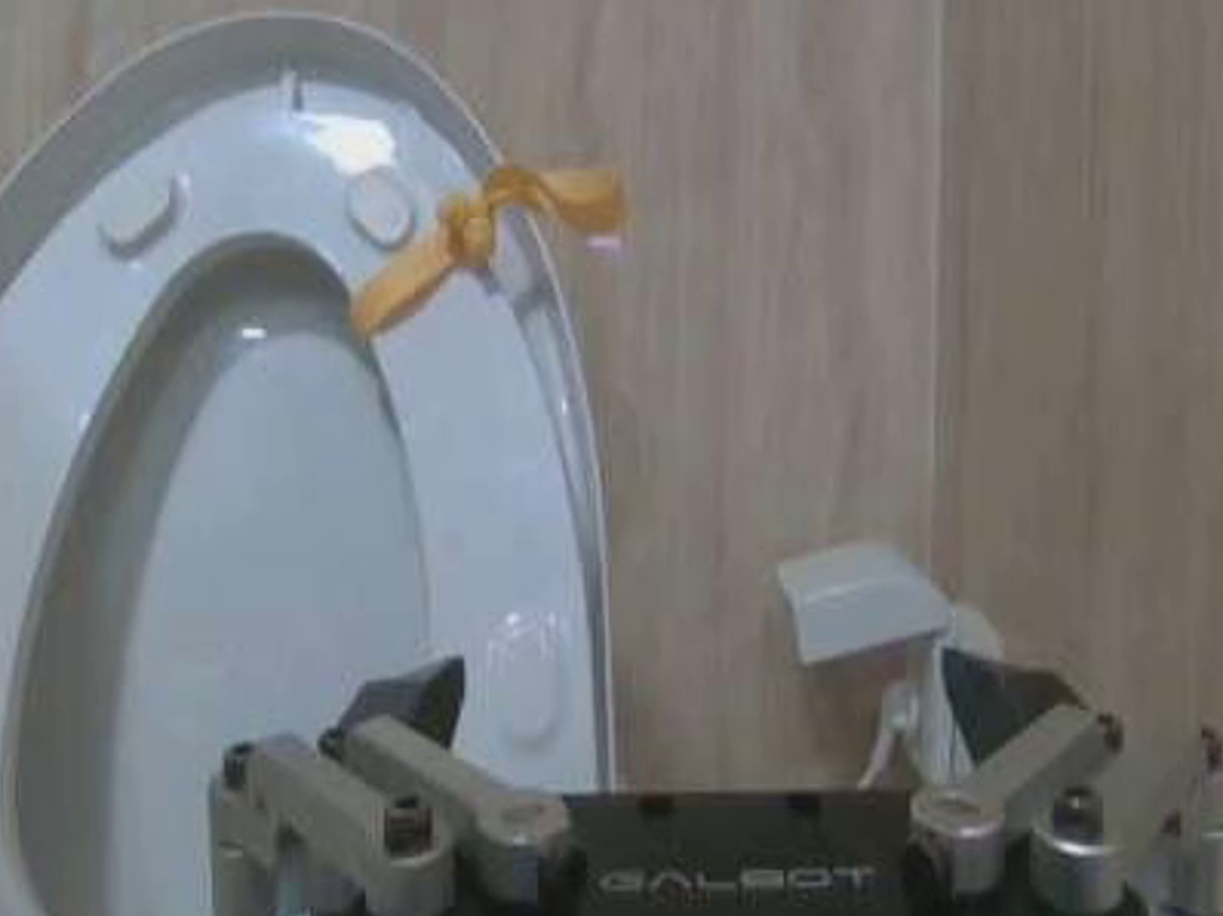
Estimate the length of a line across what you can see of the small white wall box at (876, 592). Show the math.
Actual span ≈ 10.2 cm
Edge pixels: (793, 612), (927, 580)
Span in pixels = √((927 - 793)² + (612 - 580)²) = 138 px
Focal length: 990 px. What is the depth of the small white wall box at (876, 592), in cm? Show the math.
Depth = focal length × actual span / span in pixels = 990 × 10.2 / 138 = 73.2 cm
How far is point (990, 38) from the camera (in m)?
0.750
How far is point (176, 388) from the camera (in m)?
0.541
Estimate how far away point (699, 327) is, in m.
0.839
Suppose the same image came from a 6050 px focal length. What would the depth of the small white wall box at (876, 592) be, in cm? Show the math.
Depth = focal length × actual span / span in pixels = 6050 × 10.2 / 138 = 447.2 cm
